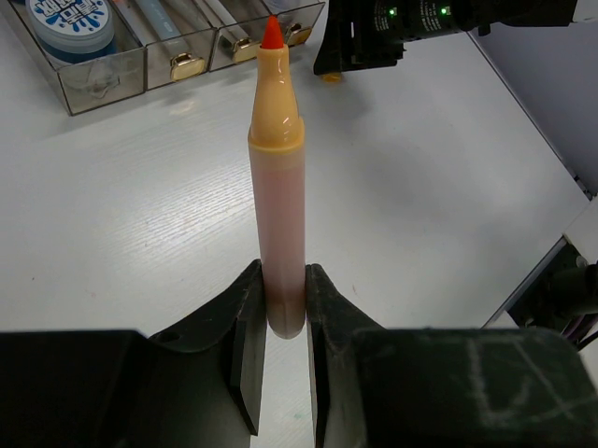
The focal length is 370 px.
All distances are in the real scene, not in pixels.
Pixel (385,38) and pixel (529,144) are 38.7 cm apart.
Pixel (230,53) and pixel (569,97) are 60.6 cm apart.
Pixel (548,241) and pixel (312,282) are 58.1 cm apart.
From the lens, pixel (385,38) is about 38.9 cm away.
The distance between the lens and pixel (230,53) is 41.1 cm.
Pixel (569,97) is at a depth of 64.5 cm.
